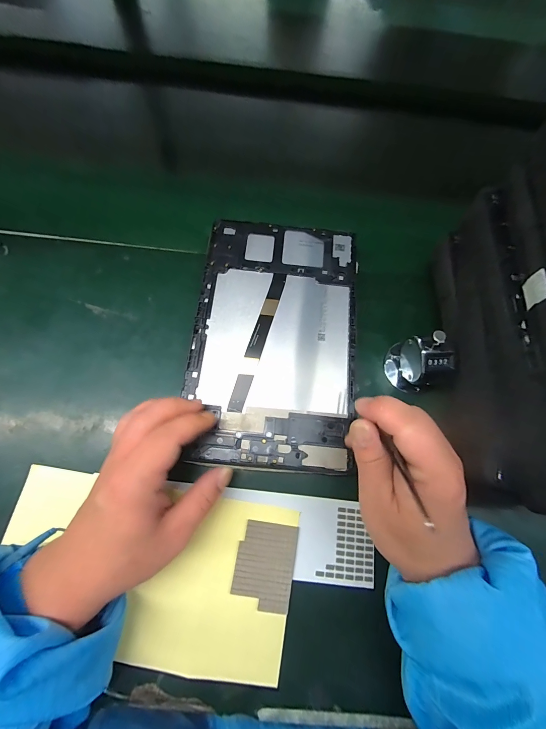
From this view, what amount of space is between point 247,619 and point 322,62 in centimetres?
153.8

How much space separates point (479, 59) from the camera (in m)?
0.700

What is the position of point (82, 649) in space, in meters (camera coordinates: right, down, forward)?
(-0.109, 0.164, 0.173)

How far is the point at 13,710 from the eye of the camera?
155 mm

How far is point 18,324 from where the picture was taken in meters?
0.303

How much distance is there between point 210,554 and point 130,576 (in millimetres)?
70

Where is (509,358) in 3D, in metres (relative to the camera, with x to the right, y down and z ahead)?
(0.167, -0.004, 0.212)

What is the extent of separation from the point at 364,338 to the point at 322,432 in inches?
4.68

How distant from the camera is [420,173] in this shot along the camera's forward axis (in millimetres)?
831

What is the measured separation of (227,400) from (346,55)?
1.359 metres

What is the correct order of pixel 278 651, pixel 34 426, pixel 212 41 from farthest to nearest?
pixel 212 41 → pixel 34 426 → pixel 278 651

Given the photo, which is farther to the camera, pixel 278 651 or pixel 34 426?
pixel 34 426

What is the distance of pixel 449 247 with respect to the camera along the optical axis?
292mm

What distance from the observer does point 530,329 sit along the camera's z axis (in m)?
0.201

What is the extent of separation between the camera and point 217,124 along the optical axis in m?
0.765

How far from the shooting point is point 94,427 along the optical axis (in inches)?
10.79

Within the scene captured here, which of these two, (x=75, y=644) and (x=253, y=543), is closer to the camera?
(x=75, y=644)

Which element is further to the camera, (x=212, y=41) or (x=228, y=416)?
(x=212, y=41)

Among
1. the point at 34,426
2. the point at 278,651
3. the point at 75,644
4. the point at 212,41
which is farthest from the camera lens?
the point at 212,41

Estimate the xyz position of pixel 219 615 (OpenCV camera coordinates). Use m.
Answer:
(-0.041, 0.193, 0.232)

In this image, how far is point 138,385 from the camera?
11.24 inches

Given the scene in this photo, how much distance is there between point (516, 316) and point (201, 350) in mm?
246

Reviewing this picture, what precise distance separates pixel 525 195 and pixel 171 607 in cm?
39.6
